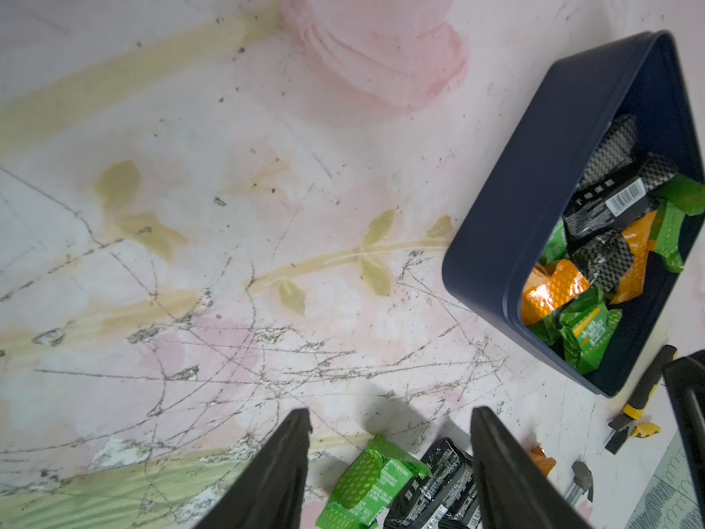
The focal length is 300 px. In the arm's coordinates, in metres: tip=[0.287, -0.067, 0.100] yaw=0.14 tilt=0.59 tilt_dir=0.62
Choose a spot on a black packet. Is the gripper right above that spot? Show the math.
Black packet: pixel (427, 497)
Where the gripper would land: (314, 326)
Error right in the image ≈ 0.074 m
Error up in the image ≈ -0.141 m
Image right, in the arm's axes = (cos(yaw), sin(yaw)) = (cos(0.14), sin(0.14)) = (0.990, 0.140)
Image up, in the arm's axes = (-sin(yaw), cos(yaw)) = (-0.140, 0.990)
Move = error right · image right + error up · image up = 0.074 · (0.990, 0.140) + (-0.141) · (-0.140, 0.990) = (0.093, -0.129) m
New position = tip + move = (0.287, -0.067) + (0.093, -0.129) = (0.380, -0.196) m
Length of the move = √(0.093² + (-0.129)²) = 0.159 m
Lined up (within 0.02 m)? 0.159 ≥ 0.02, so no
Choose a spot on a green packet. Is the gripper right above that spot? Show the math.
Green packet: pixel (383, 469)
Where the gripper would land: (314, 326)
Error right in the image ≈ 0.034 m
Error up in the image ≈ -0.093 m
Image right, in the arm's axes = (cos(yaw), sin(yaw)) = (cos(0.14), sin(0.14)) = (0.990, 0.140)
Image up, in the arm's axes = (-sin(yaw), cos(yaw)) = (-0.140, 0.990)
Move = error right · image right + error up · image up = 0.034 · (0.990, 0.140) + (-0.093) · (-0.140, 0.990) = (0.047, -0.087) m
New position = tip + move = (0.287, -0.067) + (0.047, -0.087) = (0.334, -0.154) m
Length of the move = √(0.047² + (-0.087)²) = 0.099 m
Lined up (within 0.02 m)? 0.099 ≥ 0.02, so no
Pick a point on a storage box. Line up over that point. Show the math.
Storage box: pixel (624, 76)
Where the gripper would land: (314, 326)
Error right in the image ≈ 0.161 m
Error up in the image ≈ 0.127 m
Image right, in the arm's axes = (cos(yaw), sin(yaw)) = (cos(0.14), sin(0.14)) = (0.990, 0.140)
Image up, in the arm's axes = (-sin(yaw), cos(yaw)) = (-0.140, 0.990)
Move = error right · image right + error up · image up = 0.161 · (0.990, 0.140) + 0.127 · (-0.140, 0.990) = (0.142, 0.148) m
New position = tip + move = (0.287, -0.067) + (0.142, 0.148) = (0.429, 0.081) m
Length of the move = √(0.142² + 0.148²) = 0.205 m
Lined up before the move (within 0.02 m)? 0.205 ≥ 0.02, so no
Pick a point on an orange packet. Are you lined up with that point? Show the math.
Orange packet: pixel (636, 234)
Where the gripper would land: (314, 326)
Error right in the image ≈ 0.244 m
Error up in the image ≈ 0.037 m
Image right, in the arm's axes = (cos(yaw), sin(yaw)) = (cos(0.14), sin(0.14)) = (0.990, 0.140)
Image up, in the arm's axes = (-sin(yaw), cos(yaw)) = (-0.140, 0.990)
Move = error right · image right + error up · image up = 0.244 · (0.990, 0.140) + 0.037 · (-0.140, 0.990) = (0.236, 0.071) m
New position = tip + move = (0.287, -0.067) + (0.236, 0.071) = (0.523, 0.004) m
Length of the move = √(0.236² + 0.071²) = 0.246 m
Lined up (within 0.02 m)? 0.246 ≥ 0.02, so no
